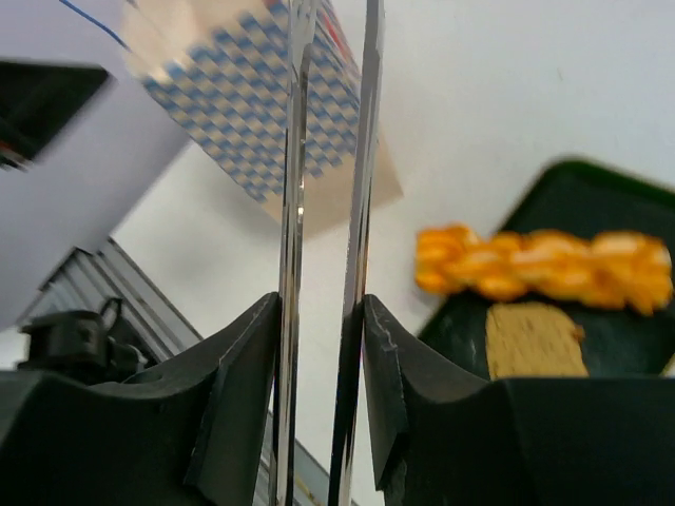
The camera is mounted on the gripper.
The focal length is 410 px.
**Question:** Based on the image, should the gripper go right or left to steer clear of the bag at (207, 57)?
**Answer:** right

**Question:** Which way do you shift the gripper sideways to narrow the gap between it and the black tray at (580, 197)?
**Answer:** right

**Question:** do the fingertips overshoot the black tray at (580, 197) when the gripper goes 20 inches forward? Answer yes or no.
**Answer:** yes

